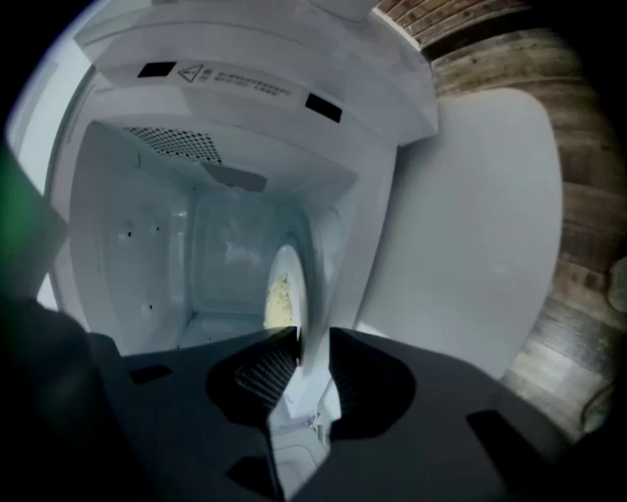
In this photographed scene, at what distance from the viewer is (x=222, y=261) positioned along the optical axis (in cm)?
25.6

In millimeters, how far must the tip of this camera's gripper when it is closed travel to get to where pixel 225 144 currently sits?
138

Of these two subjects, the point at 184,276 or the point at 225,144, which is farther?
the point at 184,276

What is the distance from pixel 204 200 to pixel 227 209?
48 millimetres

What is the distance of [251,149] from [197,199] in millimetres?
217

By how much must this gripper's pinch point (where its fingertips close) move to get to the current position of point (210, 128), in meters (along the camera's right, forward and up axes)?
(-0.052, -0.047, 0.123)

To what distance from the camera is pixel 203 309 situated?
25.3cm

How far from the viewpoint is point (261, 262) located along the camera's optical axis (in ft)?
0.922

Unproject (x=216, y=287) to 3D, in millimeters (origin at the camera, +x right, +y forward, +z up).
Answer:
(-196, 259, -70)

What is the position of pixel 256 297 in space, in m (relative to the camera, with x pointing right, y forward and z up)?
(-0.122, 0.291, -0.095)

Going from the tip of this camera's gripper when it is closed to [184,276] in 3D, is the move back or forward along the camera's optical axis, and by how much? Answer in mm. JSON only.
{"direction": "forward", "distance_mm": 119}

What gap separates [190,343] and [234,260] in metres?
0.173

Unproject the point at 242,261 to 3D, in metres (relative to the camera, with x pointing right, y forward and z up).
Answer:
(-0.138, 0.268, -0.017)

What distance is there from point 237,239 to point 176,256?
11.4 cm

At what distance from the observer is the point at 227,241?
0.254m

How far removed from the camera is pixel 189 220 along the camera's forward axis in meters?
0.216

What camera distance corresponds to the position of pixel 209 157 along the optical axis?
0.095 meters

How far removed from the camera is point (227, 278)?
0.868ft

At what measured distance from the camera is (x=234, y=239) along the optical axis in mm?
257

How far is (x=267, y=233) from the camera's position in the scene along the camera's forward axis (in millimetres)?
274

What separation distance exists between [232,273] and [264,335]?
23.2cm

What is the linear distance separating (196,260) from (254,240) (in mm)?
121

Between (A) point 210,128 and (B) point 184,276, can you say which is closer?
(A) point 210,128
